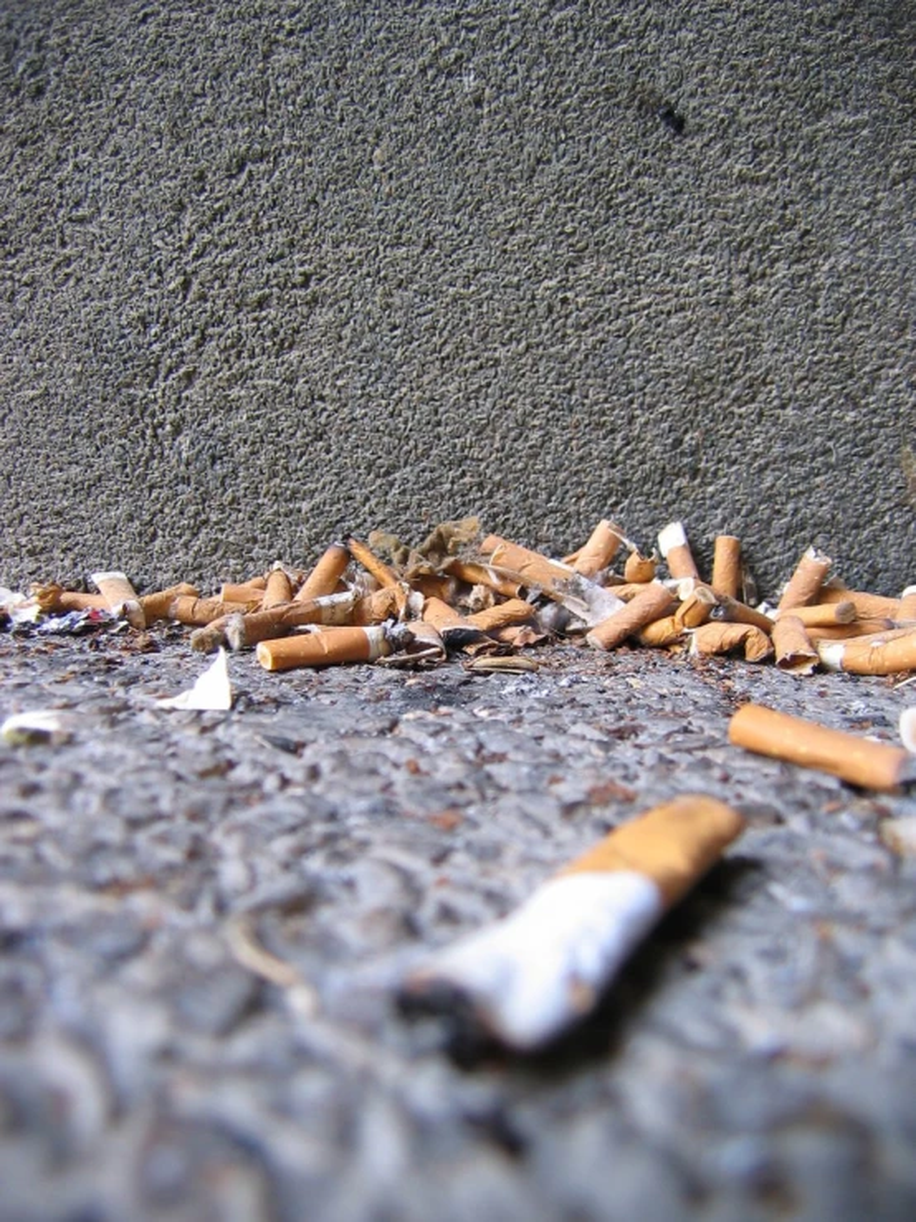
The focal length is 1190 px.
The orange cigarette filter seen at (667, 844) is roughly 0.8 centimeters across.
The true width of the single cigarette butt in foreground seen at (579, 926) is 0.9 centimeters.
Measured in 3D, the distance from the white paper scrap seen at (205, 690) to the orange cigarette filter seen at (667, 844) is 9.0 centimeters.
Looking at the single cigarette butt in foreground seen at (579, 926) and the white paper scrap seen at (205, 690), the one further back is the white paper scrap.
